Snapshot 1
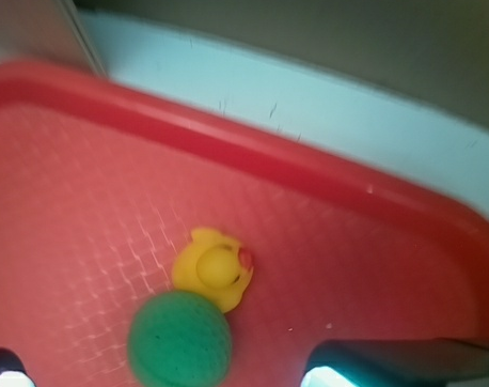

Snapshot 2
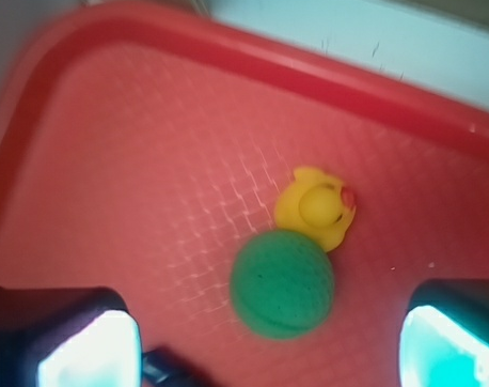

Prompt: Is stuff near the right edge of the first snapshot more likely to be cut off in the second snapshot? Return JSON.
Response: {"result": "yes"}

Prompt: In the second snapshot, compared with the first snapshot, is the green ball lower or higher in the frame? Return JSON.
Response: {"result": "higher"}

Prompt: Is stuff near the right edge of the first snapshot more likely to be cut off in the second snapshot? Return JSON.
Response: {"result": "yes"}

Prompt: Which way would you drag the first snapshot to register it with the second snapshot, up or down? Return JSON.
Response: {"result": "up"}

